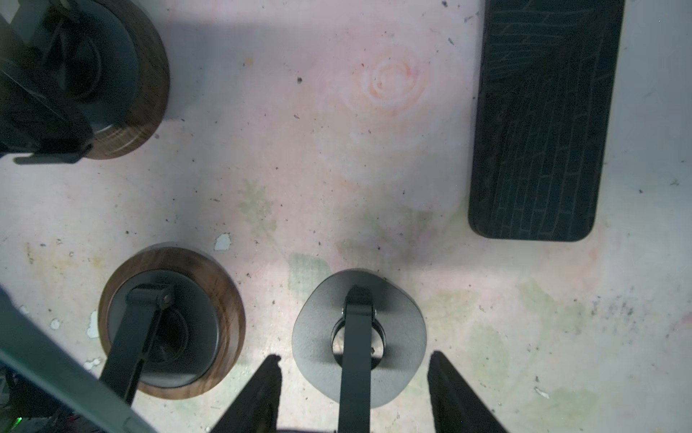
[request] What's the range from the camera to the grey stand at 318,337? I need it in inches. Return JSON.
[reply] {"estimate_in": 6.2}
[request] Calculate the distance from the grey stand at 318,337 to the point at 107,290. I need it in inches. Return JSON.
[reply] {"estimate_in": 5.4}
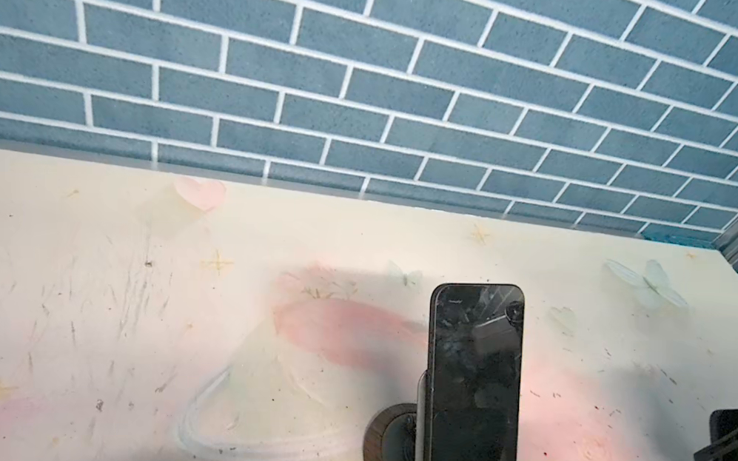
[request] What's the range from the camera to the point at 406,414? I need it in inches. Return JSON.
[reply] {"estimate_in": 16.0}
[request] Calculate the distance from the point at 305,92 to the point at 14,193. I need it in inches. Return JSON.
[reply] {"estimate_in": 11.6}
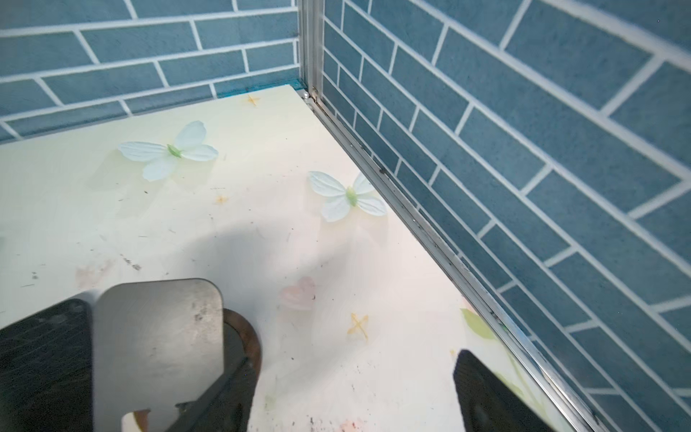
[request] What's the range from the camera to the point at 553,224? I need it in inches. Return JSON.
[reply] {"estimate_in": 9.1}
[request] Calculate the distance from the point at 75,296 to the point at 217,25. I need it in inches. Return JSON.
[reply] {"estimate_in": 14.5}
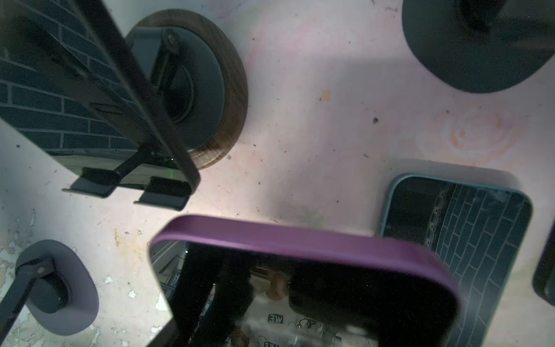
[request] What's the range from the camera to the point at 73,289? I need it in inches. Return JSON.
[reply] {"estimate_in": 6.7}
[request] Calculate the distance from the teal-edged phone at 456,240 to the point at 390,38. I need it in inches. Return JSON.
[reply] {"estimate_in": 4.6}
